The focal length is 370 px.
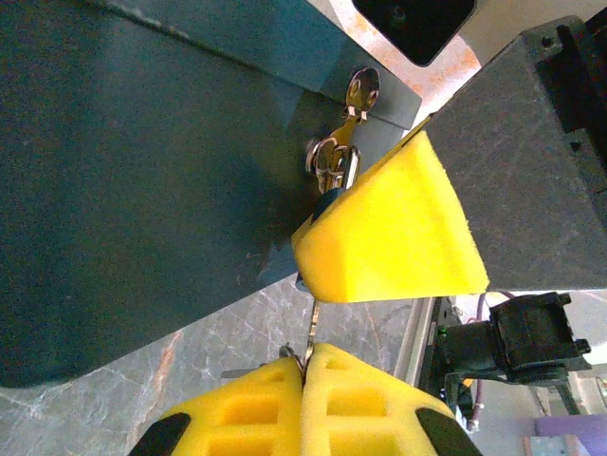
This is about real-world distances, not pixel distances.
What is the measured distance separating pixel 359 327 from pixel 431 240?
276mm

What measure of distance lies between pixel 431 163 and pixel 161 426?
0.07 meters

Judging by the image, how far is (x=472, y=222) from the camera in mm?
76

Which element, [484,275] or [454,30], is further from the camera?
[454,30]

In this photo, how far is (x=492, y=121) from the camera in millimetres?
78

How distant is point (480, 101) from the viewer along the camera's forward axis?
3.08 inches

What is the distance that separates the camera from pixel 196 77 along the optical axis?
72 mm

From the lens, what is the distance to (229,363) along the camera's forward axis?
213mm

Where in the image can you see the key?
(312,323)

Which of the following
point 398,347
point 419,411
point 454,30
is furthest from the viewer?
point 398,347

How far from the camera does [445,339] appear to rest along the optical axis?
450 millimetres

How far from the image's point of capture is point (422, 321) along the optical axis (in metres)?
0.46

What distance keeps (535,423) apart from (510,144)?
88.5 centimetres

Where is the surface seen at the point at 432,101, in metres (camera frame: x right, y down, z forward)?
(0.228, -0.218, 0.636)

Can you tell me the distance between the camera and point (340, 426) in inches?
2.34

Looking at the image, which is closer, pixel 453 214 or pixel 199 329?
pixel 453 214

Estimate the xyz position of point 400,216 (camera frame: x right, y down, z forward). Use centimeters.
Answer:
(2.2, -0.3, 8.0)

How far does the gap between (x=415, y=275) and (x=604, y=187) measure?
0.04 meters
